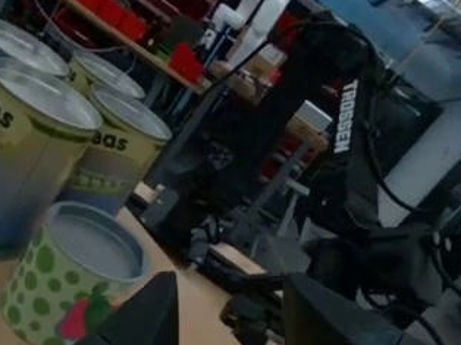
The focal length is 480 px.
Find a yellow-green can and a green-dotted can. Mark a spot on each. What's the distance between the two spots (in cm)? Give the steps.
Yellow-green can: pixel (134, 135), depth ≈ 32.1 cm
Green-dotted can: pixel (84, 262), depth ≈ 23.9 cm
Offset across the image ≈ 7.9 cm
Depth offset = 32.1 − 23.9 = 8.2 cm
Straight-line distance = √(offset across the image² + depth offset²) = √(7.9² + 8.2²) = 11.4 cm
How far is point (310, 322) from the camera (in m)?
0.087
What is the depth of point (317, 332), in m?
0.084
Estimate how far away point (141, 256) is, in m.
0.272
